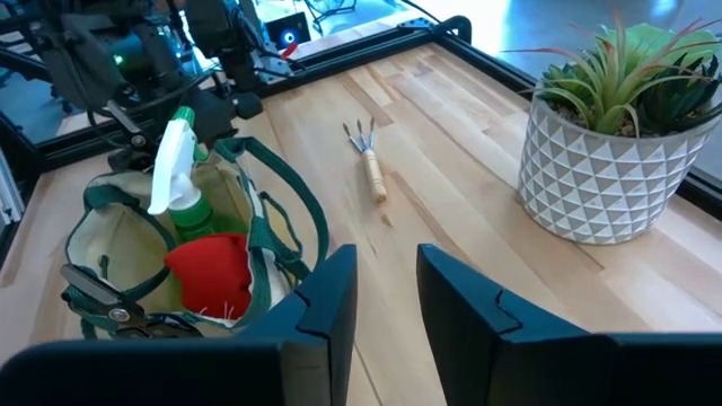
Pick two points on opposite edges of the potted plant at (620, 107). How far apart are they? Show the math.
Actual size: about 18.3 cm
Opposite edges: (618, 241), (622, 24)
Size in pixels = sqrt((622 - 618)^2 + (241 - 24)^2) = 217 px
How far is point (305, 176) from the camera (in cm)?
48.1
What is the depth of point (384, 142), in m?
0.506
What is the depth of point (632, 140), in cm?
25.8
